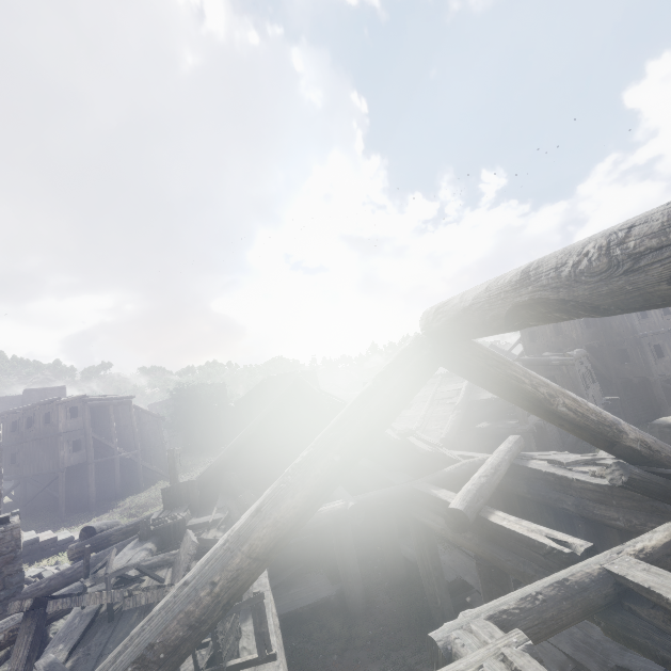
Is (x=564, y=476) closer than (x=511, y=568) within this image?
No

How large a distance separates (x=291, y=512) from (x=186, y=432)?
213 ft

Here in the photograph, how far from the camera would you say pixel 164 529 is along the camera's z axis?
8.02 meters

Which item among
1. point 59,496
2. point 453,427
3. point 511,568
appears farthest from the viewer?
point 59,496

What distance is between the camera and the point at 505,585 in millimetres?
5889

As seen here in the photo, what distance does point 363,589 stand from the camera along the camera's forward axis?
31.0 feet

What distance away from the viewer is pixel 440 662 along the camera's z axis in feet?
10.7

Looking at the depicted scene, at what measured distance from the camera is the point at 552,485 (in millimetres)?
7363

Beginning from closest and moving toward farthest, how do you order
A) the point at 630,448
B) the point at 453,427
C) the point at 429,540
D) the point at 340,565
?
the point at 630,448, the point at 429,540, the point at 340,565, the point at 453,427

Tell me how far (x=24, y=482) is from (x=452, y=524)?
3774 centimetres

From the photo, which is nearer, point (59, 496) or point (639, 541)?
point (639, 541)

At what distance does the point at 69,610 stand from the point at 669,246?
9175 millimetres

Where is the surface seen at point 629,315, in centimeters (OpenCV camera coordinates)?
(1969, -131, 2262)

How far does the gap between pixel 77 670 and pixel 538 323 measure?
6222mm

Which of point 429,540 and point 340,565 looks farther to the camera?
point 340,565

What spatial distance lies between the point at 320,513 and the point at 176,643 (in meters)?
5.30

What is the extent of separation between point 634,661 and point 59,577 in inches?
454

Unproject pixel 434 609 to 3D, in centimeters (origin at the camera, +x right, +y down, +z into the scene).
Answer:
(234, 645, 801)

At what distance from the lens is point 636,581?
3523 millimetres

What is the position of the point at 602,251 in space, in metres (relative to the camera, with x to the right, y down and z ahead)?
(1.30, -0.41, 1.65)

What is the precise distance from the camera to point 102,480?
106 ft

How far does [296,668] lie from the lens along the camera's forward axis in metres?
7.75

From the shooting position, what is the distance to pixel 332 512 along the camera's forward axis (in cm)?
750
